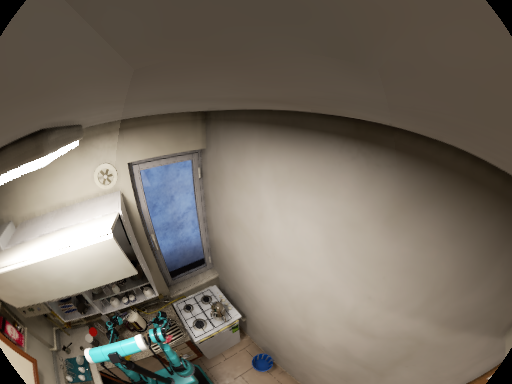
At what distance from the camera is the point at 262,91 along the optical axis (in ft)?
0.539

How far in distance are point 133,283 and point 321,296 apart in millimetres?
1295

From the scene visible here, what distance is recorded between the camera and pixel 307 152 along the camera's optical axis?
68.5 centimetres

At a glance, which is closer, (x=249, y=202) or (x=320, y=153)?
(x=320, y=153)

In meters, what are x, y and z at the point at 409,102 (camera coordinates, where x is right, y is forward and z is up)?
(0.099, 0.076, 0.058)

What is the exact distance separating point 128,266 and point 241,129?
92.3cm

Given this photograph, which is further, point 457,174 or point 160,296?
point 160,296

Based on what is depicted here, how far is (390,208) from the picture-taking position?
1.547 feet

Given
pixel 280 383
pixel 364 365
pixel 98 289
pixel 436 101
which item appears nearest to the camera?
pixel 436 101

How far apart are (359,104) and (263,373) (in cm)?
268.7

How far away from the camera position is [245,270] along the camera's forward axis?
1380 mm

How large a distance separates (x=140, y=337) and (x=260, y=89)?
0.994 metres

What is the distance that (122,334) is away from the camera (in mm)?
1033

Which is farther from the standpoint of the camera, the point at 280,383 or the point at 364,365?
the point at 280,383

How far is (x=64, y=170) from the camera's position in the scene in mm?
690

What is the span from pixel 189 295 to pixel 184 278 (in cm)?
25.0

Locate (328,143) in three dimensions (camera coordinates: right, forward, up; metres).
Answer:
(0.263, 0.602, 0.176)

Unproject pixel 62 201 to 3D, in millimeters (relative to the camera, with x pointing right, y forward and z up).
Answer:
(-1325, 720, -65)

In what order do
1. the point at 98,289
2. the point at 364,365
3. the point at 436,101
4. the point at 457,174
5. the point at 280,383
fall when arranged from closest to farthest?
the point at 436,101 → the point at 457,174 → the point at 364,365 → the point at 98,289 → the point at 280,383

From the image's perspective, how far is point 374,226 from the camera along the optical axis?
529mm

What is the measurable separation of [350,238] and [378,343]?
645 mm

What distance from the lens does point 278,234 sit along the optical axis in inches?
37.30

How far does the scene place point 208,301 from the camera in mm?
1624
